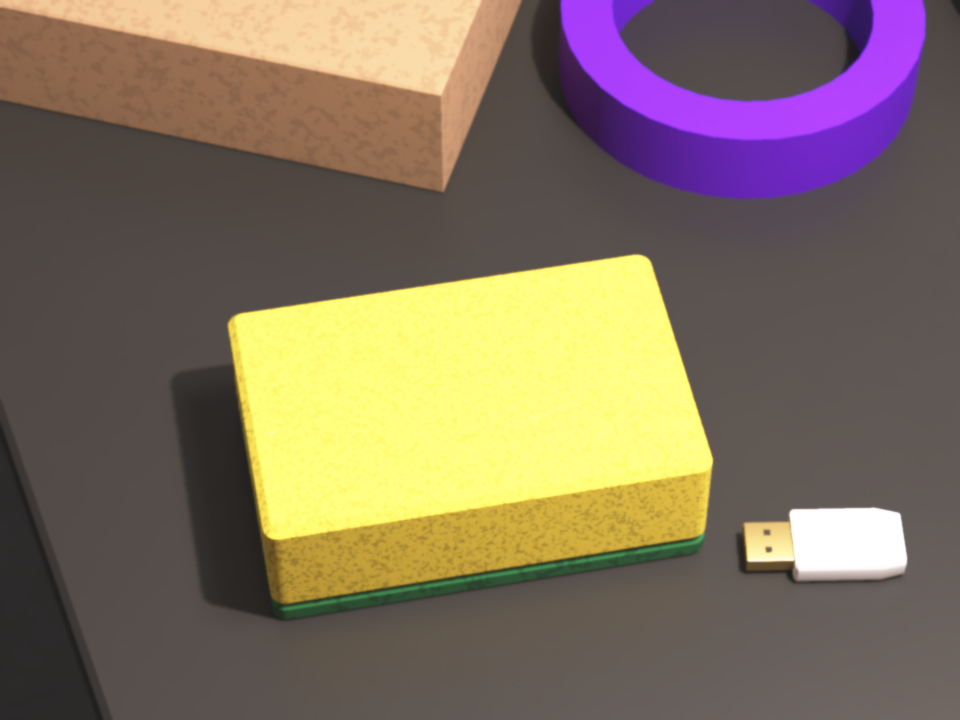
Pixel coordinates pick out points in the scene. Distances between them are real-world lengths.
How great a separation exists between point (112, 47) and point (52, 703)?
2.452 ft

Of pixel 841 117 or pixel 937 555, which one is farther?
pixel 841 117

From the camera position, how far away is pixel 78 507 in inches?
25.90

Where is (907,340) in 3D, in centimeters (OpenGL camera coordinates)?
(11.6, 0.5, -69.2)

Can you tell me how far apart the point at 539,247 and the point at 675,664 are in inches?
5.57

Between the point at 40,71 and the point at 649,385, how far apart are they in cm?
21.7

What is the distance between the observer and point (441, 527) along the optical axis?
2.024ft

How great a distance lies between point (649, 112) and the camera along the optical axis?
0.71 meters

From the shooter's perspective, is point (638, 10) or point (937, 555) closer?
point (937, 555)

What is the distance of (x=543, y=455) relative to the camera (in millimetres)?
621

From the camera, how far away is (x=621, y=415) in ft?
2.06

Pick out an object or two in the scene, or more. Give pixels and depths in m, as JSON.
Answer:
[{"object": "sponge", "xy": [468, 435], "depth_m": 0.625}]

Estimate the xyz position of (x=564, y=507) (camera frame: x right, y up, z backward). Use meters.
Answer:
(0.021, -0.036, -0.620)

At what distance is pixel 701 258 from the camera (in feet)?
2.33

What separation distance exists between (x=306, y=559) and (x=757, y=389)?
5.48 inches

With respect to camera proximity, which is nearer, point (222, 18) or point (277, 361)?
point (277, 361)

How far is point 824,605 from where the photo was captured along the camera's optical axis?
63.7 cm

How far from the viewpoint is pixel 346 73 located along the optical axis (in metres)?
0.70
